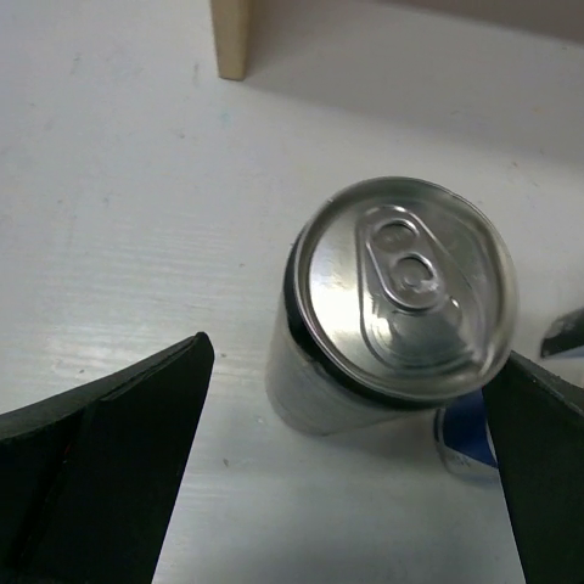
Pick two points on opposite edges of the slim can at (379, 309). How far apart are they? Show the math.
True size ≈ 5.4 cm
Opposite edges: (282, 291), (513, 334)
Apparent size = √((513 - 282)² + (334 - 291)²) = 235 px
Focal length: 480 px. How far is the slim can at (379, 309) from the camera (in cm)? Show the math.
Depth = focal length × true size / apparent size = 480 × 5.4 / 235 = 11.0 cm
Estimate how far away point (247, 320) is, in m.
0.245
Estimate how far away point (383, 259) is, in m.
0.108
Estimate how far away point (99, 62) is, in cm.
27.0
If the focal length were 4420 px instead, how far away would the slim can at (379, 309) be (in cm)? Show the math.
Depth = focal length × true size / apparent size = 4420 × 5.4 / 235 = 101.6 cm
